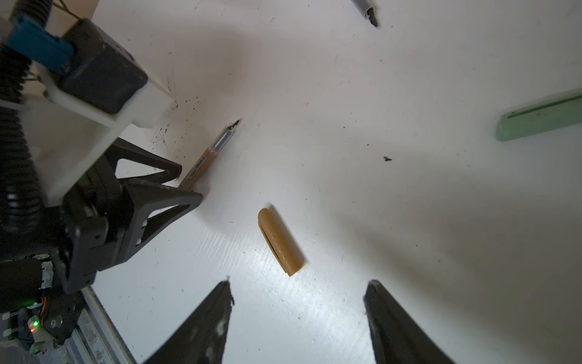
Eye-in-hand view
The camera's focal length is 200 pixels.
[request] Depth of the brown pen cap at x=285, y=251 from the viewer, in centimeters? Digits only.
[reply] 17.1
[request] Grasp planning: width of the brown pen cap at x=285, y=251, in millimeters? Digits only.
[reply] 20
